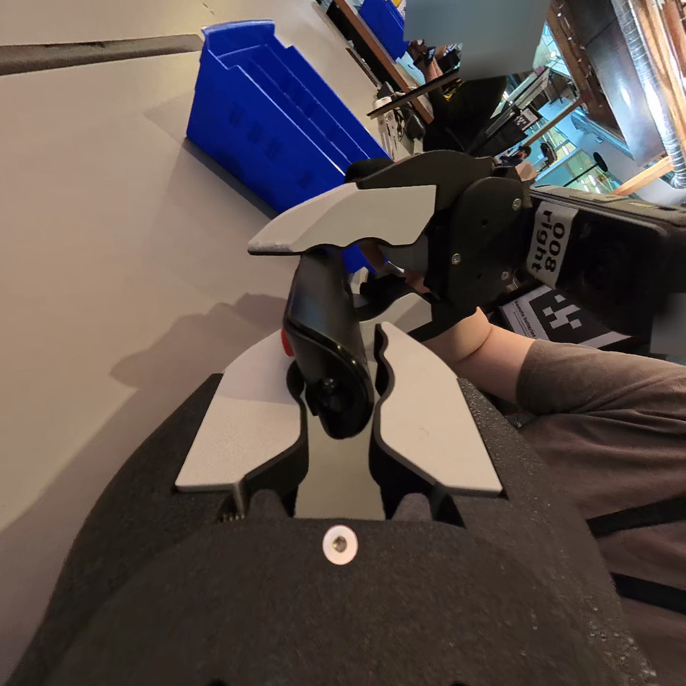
- camera proximity the grey-brown sleeve at pixel <579, 427> vs the spot at <79, 86>: spot at <79, 86>
- range to the bright blue open-topped plastic bin at pixel <267, 126> (centimetres): 30.4
- depth of the glossy black slim plastic remote at pixel <326, 356> (centimetres): 7.2
- d(the grey-brown sleeve at pixel <579, 427>, the bright blue open-topped plastic bin at pixel <267, 126>) (centimetres): 49.4
- the pale grey tabletop at pixel <93, 241> distance from lens (centimetres): 21.7
- the spot at <235, 202> depth estimate (centimetres): 34.0
- estimated depth of the spot at <650, 93> (centimetres): 412.2
